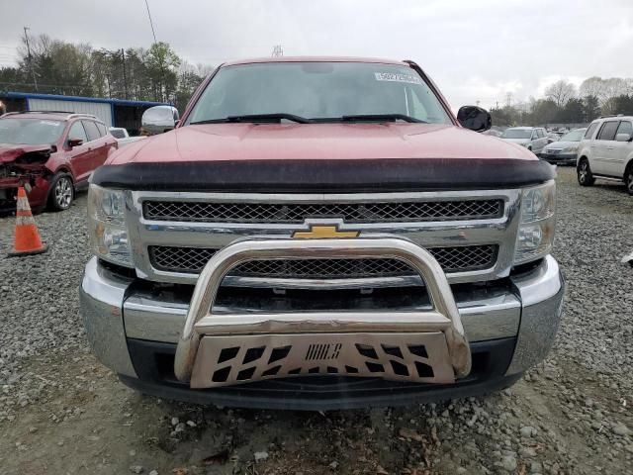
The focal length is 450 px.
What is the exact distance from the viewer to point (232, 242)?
60.0 inches

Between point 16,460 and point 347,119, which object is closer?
point 16,460

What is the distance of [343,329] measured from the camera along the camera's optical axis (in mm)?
1475

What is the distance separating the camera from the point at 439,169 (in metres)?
1.66

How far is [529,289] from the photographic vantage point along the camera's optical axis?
1806 mm

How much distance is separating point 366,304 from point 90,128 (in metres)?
9.64

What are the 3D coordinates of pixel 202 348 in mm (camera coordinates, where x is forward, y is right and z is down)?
(1501, -377, 367)

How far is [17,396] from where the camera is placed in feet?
8.31

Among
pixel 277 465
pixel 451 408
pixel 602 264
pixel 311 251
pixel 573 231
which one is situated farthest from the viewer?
pixel 573 231

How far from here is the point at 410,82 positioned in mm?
3195

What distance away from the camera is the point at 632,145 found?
10.5 metres

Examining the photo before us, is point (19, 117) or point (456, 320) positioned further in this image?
point (19, 117)

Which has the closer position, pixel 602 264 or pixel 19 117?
pixel 602 264

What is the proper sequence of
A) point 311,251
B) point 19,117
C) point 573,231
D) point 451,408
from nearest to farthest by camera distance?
point 311,251 < point 451,408 < point 573,231 < point 19,117

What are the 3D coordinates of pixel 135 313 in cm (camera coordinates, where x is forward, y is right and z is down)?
(173, -69, 29)

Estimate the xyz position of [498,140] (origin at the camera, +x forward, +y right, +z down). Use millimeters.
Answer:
(2178, 874, -467)

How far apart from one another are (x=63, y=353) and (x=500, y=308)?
8.98ft

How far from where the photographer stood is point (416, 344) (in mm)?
1519

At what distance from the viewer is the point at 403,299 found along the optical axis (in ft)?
5.73

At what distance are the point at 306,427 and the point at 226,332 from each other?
1.02 meters

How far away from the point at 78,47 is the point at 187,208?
6216cm

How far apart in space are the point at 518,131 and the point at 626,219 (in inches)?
579

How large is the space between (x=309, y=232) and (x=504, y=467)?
1.40 metres
